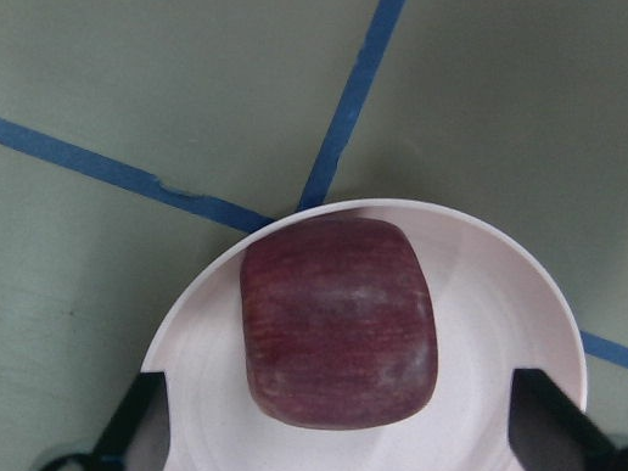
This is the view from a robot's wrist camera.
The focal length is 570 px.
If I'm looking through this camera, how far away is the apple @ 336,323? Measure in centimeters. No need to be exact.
17

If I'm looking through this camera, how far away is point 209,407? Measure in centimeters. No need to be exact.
25

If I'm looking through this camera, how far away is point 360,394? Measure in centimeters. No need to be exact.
18

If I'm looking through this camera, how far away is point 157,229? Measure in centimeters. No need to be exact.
23

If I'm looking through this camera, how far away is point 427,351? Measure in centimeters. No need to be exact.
18

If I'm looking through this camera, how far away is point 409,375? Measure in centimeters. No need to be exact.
18

